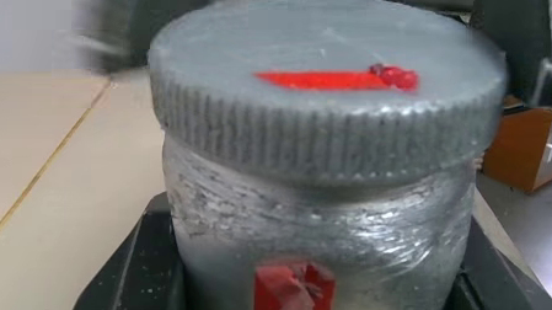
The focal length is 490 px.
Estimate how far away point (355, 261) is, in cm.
5.7
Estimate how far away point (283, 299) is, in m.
0.059
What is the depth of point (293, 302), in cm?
5.9
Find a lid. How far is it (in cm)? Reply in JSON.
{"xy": [279, 86], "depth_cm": 5.3}
